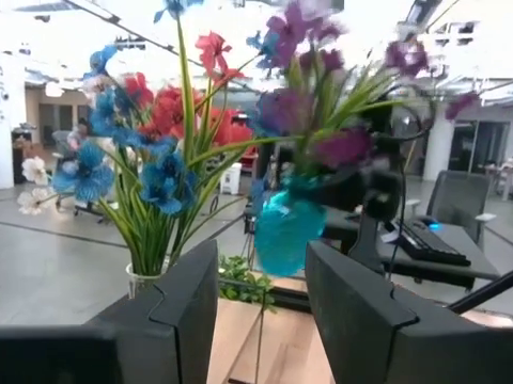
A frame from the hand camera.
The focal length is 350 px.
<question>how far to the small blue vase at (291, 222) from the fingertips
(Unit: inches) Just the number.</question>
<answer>12.5</answer>
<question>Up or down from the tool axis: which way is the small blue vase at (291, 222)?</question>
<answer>down</answer>
